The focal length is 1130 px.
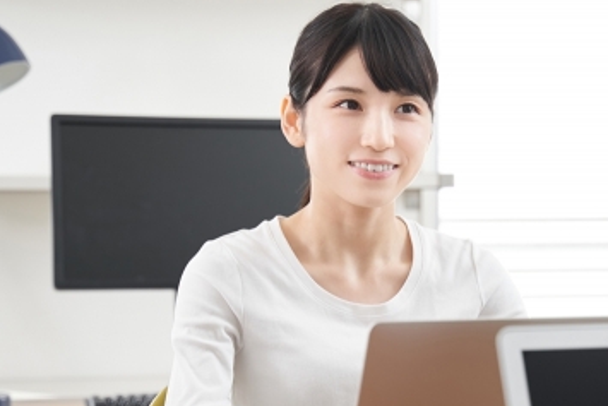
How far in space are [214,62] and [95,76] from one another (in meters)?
0.30

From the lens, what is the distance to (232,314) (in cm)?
159

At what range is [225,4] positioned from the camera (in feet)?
9.66

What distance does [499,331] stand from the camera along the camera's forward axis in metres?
0.98

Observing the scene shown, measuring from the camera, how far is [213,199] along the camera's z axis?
2.51 meters

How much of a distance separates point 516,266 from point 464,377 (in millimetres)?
2151

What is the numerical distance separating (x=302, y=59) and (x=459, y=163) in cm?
144

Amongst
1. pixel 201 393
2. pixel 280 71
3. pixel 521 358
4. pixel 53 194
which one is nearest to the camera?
pixel 521 358

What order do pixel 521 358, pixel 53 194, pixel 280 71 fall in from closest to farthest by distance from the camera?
pixel 521 358 < pixel 53 194 < pixel 280 71

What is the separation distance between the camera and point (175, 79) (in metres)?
2.92

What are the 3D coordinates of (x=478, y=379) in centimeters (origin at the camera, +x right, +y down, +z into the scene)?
(16, 16, 103)

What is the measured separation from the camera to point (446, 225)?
3.11 meters

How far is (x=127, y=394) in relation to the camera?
101 inches

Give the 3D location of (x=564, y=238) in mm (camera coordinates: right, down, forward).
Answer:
(740, 102, 3159)

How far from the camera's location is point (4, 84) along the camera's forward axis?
254 cm

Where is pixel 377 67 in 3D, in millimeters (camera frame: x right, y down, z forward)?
(109, -199, 1661)

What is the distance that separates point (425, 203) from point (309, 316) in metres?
1.41

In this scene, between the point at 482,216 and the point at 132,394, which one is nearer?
the point at 132,394

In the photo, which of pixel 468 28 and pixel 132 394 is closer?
pixel 132 394

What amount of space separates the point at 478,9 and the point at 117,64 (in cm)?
101

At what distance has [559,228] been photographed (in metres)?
3.16

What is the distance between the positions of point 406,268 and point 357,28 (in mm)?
371

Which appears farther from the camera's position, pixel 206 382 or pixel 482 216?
pixel 482 216
